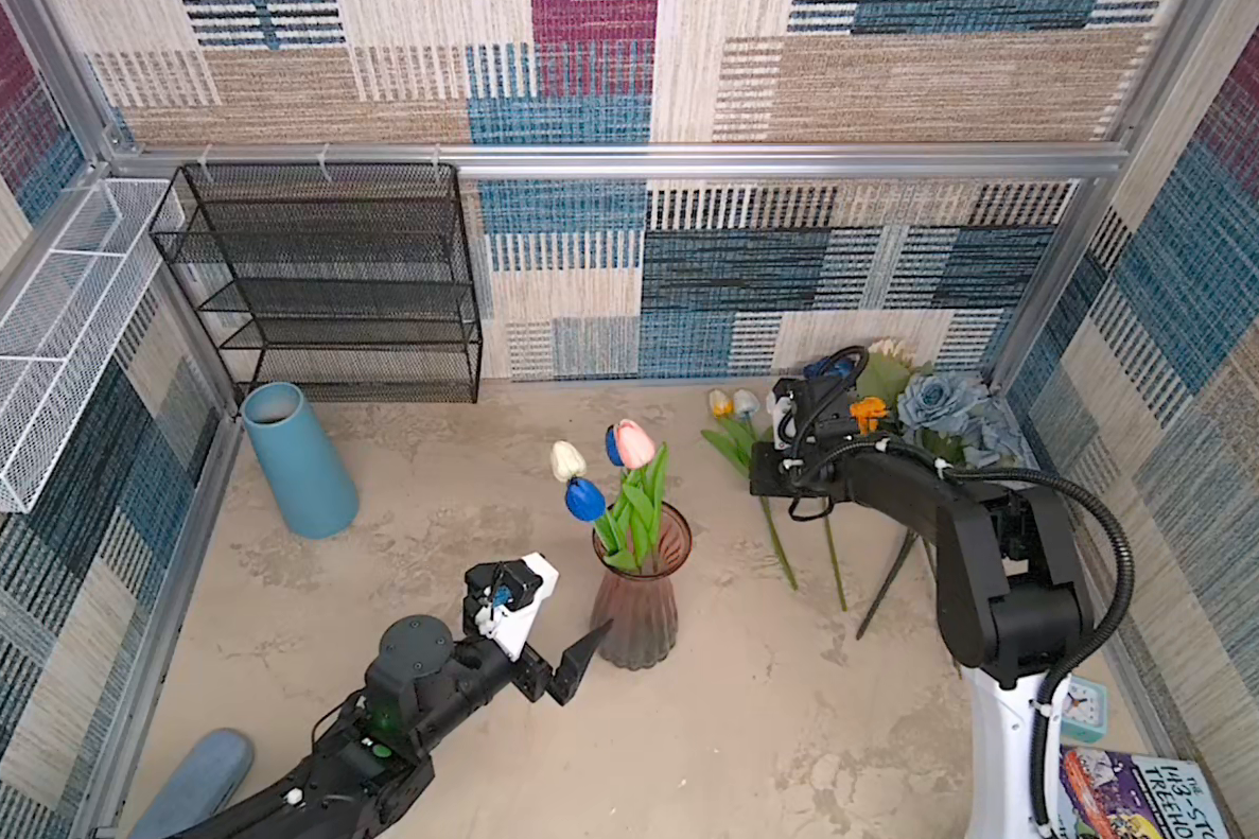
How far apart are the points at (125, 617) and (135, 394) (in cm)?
28.0
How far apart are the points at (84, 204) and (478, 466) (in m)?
0.556
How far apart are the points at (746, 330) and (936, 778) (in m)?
0.665
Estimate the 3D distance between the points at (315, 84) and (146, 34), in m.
0.174
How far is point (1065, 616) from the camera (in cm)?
59.9
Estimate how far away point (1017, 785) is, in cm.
63.0
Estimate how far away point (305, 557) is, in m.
1.047
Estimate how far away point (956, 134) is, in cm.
98.6
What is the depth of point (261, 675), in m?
0.943
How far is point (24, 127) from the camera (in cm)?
83.2
